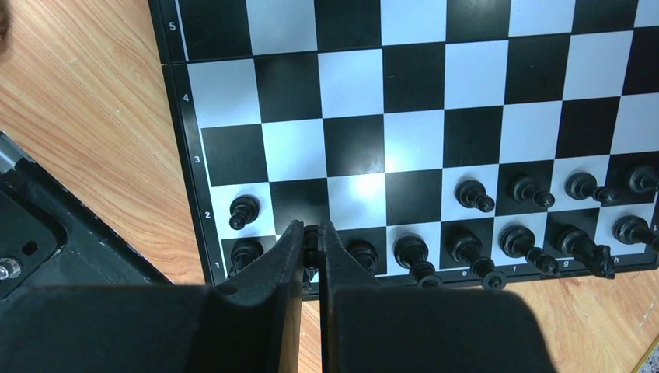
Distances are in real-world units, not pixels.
est. distance the spot at pixel [127, 210] to the spot at pixel [457, 205]: 194 millimetres
sensor-to-spot at pixel [630, 235] distance: 188 millimetres
viewer distance to the spot at pixel [457, 205]: 188 millimetres
distance from camera to the spot at pixel [309, 157]: 177 millimetres
depth at the spot at pixel [118, 300]: 33 millimetres
depth reading for the spot at pixel [69, 81]: 177 millimetres
